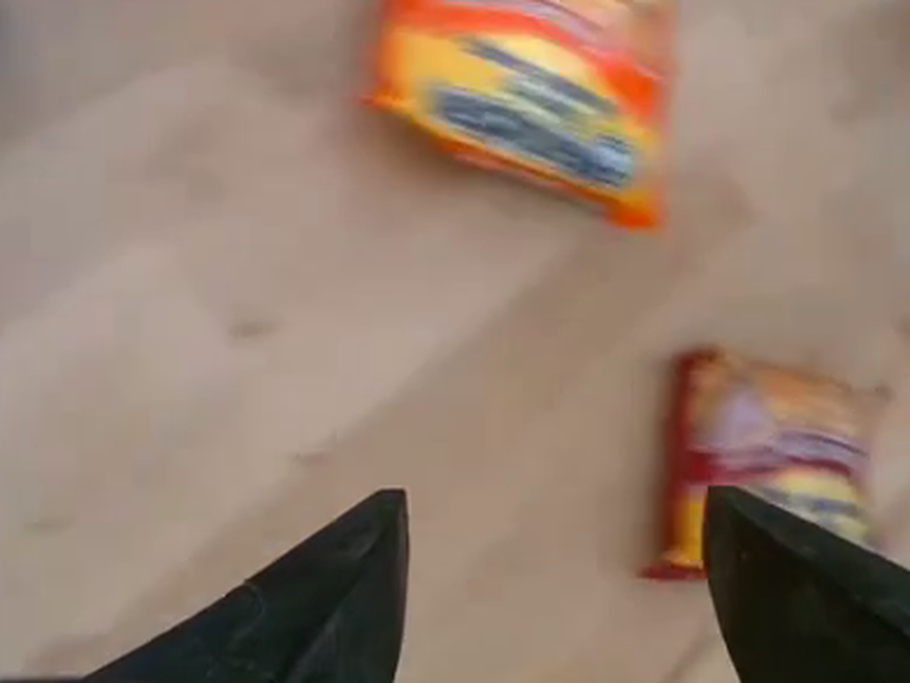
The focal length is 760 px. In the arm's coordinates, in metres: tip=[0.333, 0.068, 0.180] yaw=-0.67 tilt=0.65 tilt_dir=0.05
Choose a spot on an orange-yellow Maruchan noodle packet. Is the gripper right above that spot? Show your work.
Orange-yellow Maruchan noodle packet: at (523, 47)
Going straight down, the gripper lands at: (267, 472)
Gap right in the image ≈ 0.085 m
Gap up in the image ≈ 0.159 m
Image right, in the arm's axes = (cos(yaw), sin(yaw)) = (cos(-0.67), sin(-0.67)) = (0.784, -0.621)
Image up, in the arm's axes = (-sin(yaw), cos(yaw)) = (0.621, 0.784)
Move = gap right × image right + gap up × image up = 0.085 × (0.784, -0.621) + 0.159 × (0.621, 0.784) = (0.165, 0.072) m
Target = tip + move = (0.333, 0.068) + (0.165, 0.072) = (0.498, 0.140) m
Length of the move = √(0.165² + 0.072²) = 0.180 m
Lined up (within 0.02 m)? 0.180 ≥ 0.02, so no
